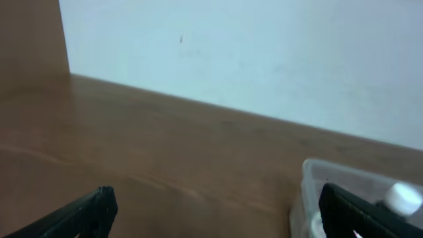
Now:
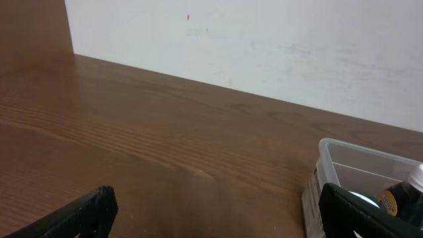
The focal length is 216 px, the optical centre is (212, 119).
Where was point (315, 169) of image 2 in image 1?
[300, 189]
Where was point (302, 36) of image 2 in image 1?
[289, 58]
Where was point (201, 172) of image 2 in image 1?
[193, 192]
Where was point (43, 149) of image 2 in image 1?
[39, 172]
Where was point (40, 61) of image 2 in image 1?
[37, 81]
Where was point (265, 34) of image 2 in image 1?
[254, 56]
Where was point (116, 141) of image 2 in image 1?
[111, 163]
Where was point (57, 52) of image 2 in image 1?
[54, 72]
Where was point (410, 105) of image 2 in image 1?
[391, 122]
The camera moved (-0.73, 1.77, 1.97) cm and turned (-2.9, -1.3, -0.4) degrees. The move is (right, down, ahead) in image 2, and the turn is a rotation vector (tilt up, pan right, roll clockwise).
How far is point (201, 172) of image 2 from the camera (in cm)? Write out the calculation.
Match in image 1: (193, 192)
Lens distortion: small
With the camera's turn undone = (193, 192) rotated by (2.9, 1.3, 0.4) degrees = (198, 180)
Disparity in y = 180 - 172 = 8 px, too small to triangulate
Depth: about 33.0 cm
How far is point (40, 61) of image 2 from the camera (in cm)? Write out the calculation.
Match in image 1: (37, 81)
Lens distortion: small
With the camera's turn undone = (37, 81) rotated by (2.9, 1.3, 0.4) degrees = (44, 69)
Disparity in y = 69 - 61 = 8 px, too small to triangulate
Depth: about 57.3 cm
